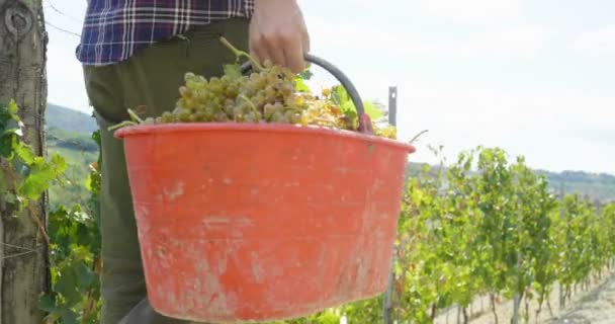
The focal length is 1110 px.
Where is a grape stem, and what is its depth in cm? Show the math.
Location: (241, 54)
Endpoints: (220, 37), (265, 69)
Span in pixels = √((265 - 220)² + (69 - 37)²) = 55 px
Actual span ≈ 8.0 cm
Distance from the camera = focal length × actual span / span in pixels = 1110 × 8.0 / 55 = 161.5 cm
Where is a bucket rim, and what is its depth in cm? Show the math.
Location: (256, 129)
Endpoints: (116, 131), (414, 147)
Span in pixels = √((414 - 116)² + (147 - 131)²) = 298 px
Actual span ≈ 38.0 cm
Distance from the camera = focal length × actual span / span in pixels = 1110 × 38.0 / 298 = 141.5 cm
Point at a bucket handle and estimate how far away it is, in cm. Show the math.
Location: (344, 83)
Endpoints: (248, 61), (370, 119)
Span in pixels = √((370 - 248)² + (119 - 61)²) = 135 px
Actual span ≈ 19.0 cm
Distance from the camera = focal length × actual span / span in pixels = 1110 × 19.0 / 135 = 156.2 cm
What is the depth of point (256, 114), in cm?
145.8
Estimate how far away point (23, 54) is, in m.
2.160
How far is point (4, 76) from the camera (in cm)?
214.0
